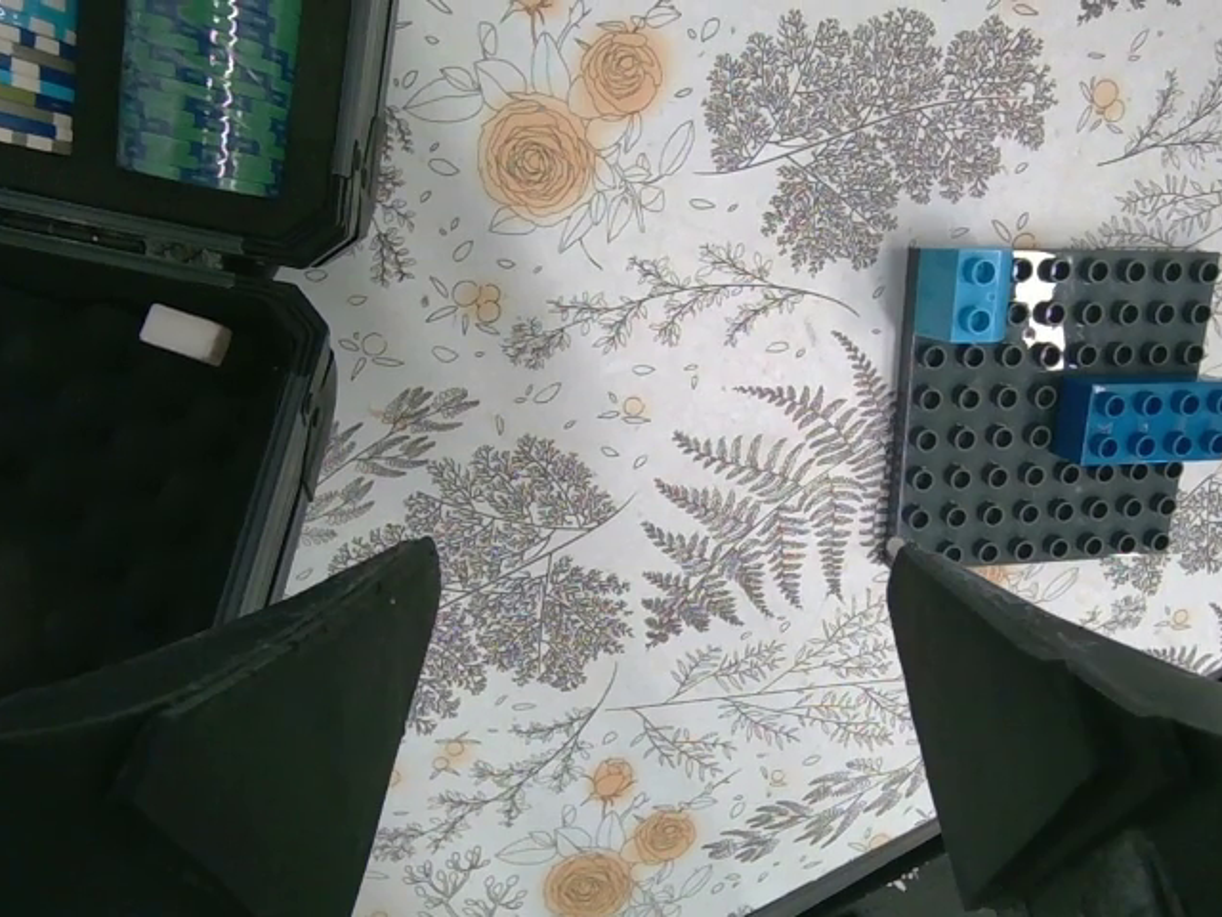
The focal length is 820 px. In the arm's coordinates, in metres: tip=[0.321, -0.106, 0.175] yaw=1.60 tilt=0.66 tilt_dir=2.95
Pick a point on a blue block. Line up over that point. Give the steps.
Blue block: at (1135, 421)
Spot straight below the gripper: (590, 419)
Error right in the image ~ 0.204 m
Error up in the image ~ -0.001 m
Image right, in the arm's axes = (cos(yaw), sin(yaw)) = (cos(1.60), sin(1.60)) = (-0.029, 1.000)
Image up, in the arm's axes = (-sin(yaw), cos(yaw)) = (-1.000, -0.029)
Move = error right * image right + error up * image up = 0.204 * (-0.029, 1.000) + (-0.001) * (-1.000, -0.029) = (-0.005, 0.204) m
Goal = tip + move = (0.321, -0.106) + (-0.005, 0.204) = (0.316, 0.098) m
Distance to move = sqrt((-0.005)**2 + 0.204**2) = 0.204 m
Lined up to begin with (within 0.02 m)? 0.204 >= 0.02, so no
